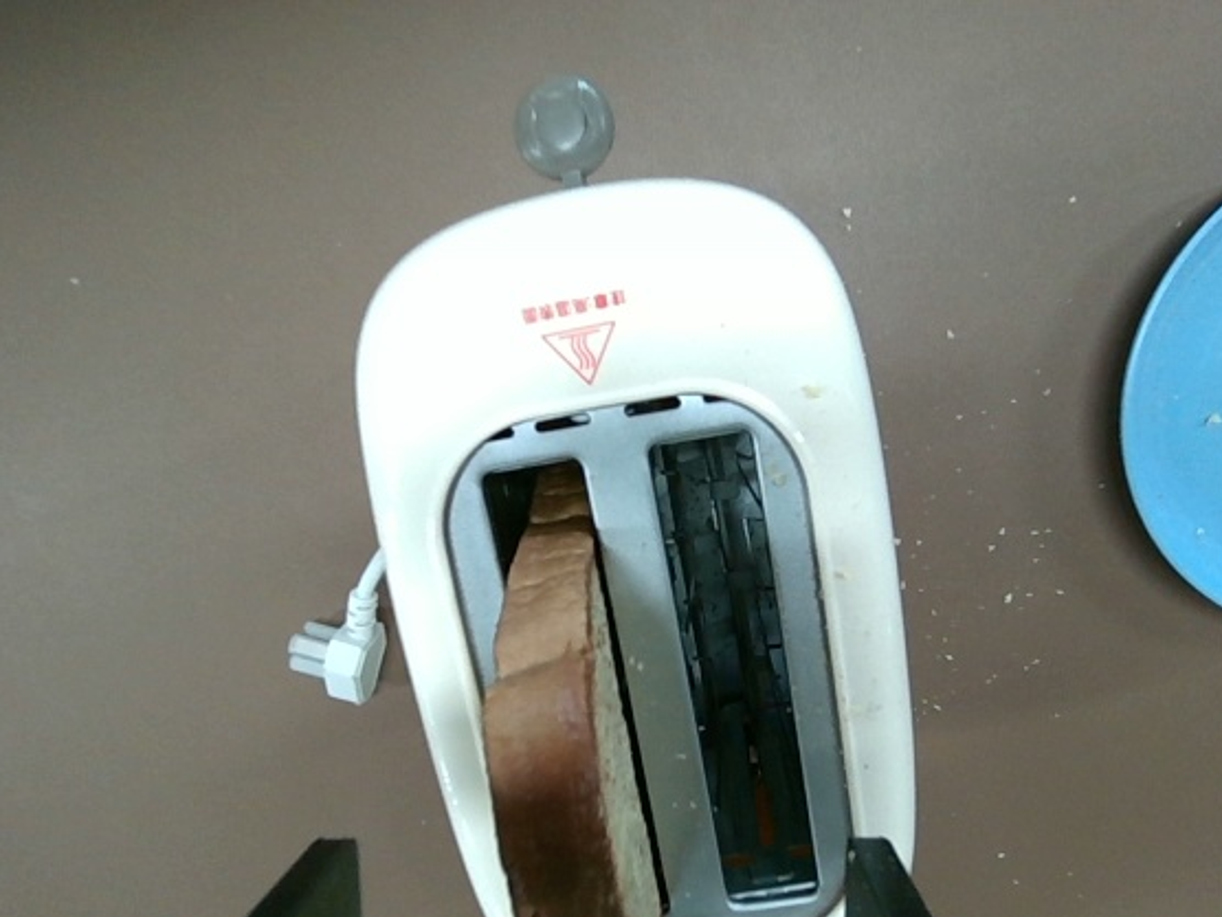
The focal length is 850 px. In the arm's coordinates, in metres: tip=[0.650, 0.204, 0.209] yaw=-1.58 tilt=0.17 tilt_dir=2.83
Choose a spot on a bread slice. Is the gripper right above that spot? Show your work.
Bread slice: at (574, 845)
Spot straight below the gripper: (604, 859)
Gap right in the image ≈ -0.003 m
Gap up in the image ≈ 0.013 m
Image right, in the arm's axes = (cos(yaw), sin(yaw)) = (cos(-1.58), sin(-1.58)) = (-0.009, -1.000)
Image up, in the arm's axes = (-sin(yaw), cos(yaw)) = (1.000, -0.009)
Move = gap right × image right + gap up × image up = -0.003 × (-0.009, -1.000) + 0.013 × (1.000, -0.009) = (0.013, 0.003) m
Goal = tip + move = (0.650, 0.204) + (0.013, 0.003) = (0.663, 0.207) m
Distance to move = √(0.013² + 0.003²) = 0.013 m
Lined up (within 0.02 m)? 0.013 < 0.02, so yes
